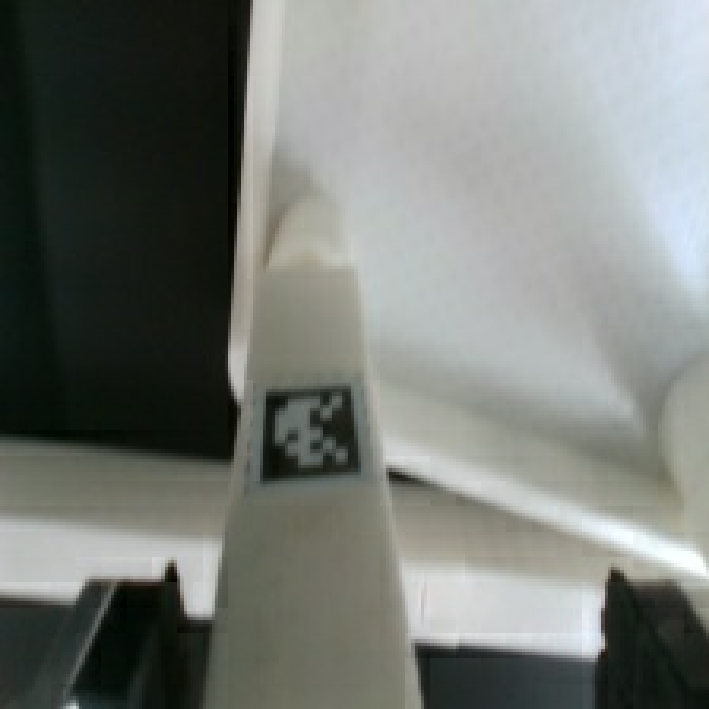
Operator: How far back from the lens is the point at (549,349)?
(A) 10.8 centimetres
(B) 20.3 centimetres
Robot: B
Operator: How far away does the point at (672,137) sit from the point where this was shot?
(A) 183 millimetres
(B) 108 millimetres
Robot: A
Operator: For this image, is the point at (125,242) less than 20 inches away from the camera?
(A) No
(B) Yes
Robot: B
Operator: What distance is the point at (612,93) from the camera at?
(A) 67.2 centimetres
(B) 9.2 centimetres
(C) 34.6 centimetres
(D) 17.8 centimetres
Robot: D
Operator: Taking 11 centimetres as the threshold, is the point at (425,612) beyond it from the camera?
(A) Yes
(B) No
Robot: A
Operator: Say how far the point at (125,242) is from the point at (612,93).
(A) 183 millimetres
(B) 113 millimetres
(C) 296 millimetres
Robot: A
